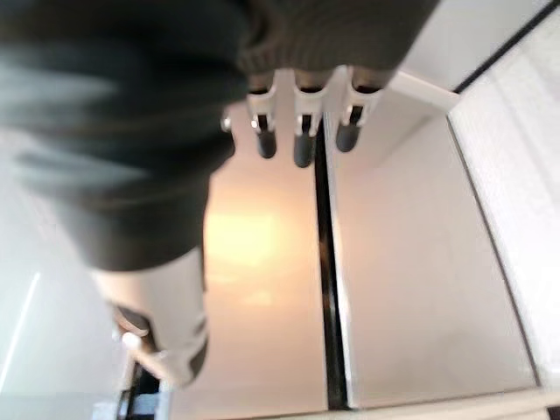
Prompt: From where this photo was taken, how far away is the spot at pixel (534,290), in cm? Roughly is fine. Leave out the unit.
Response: 76

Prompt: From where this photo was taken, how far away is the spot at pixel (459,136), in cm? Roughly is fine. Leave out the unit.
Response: 108

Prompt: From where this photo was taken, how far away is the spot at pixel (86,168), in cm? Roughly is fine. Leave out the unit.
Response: 6

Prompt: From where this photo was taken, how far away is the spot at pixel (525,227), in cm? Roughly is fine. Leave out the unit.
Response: 81

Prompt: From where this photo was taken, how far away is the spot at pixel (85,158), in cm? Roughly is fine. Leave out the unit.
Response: 6

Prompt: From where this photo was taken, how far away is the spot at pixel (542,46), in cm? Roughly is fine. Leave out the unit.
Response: 86

